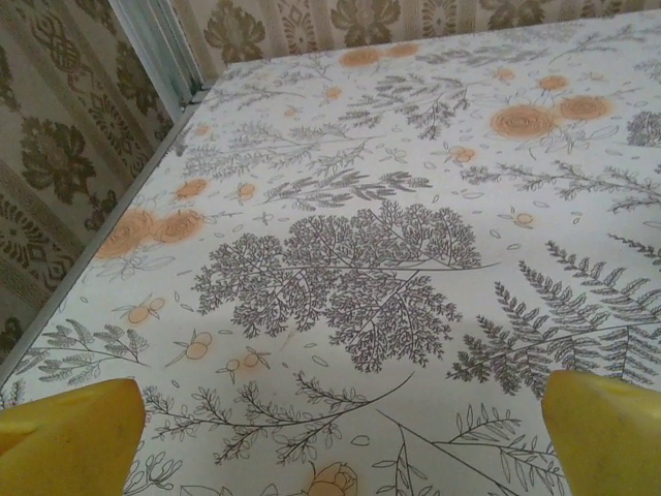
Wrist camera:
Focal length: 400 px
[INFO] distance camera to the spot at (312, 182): 11 inches.
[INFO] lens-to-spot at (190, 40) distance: 17 inches.
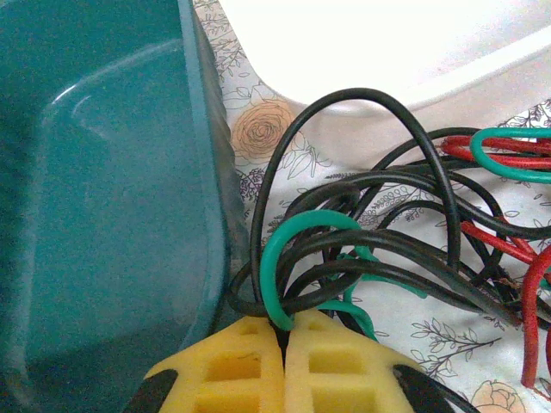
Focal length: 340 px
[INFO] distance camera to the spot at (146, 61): 9 inches.
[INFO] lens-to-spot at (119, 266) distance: 7 inches.
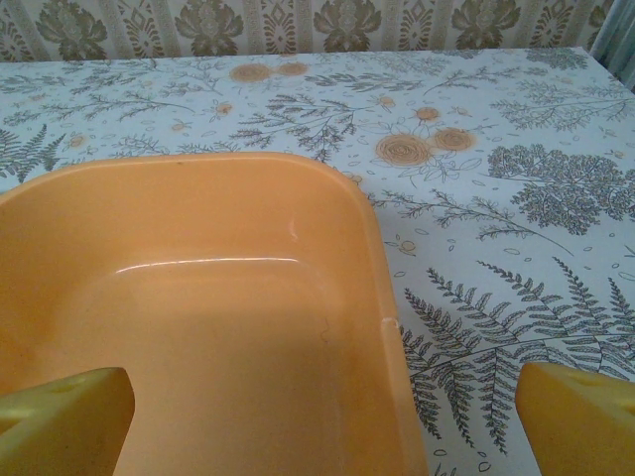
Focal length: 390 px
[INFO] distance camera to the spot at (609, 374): 7 inches.
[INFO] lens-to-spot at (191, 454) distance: 6 inches.
